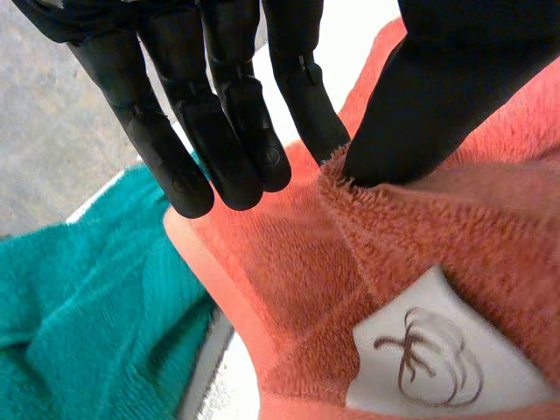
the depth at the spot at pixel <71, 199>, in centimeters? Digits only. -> 59.6
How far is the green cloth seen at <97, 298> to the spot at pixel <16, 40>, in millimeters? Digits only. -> 462
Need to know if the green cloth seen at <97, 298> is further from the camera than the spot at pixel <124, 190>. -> no
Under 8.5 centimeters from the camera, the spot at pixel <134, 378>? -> no
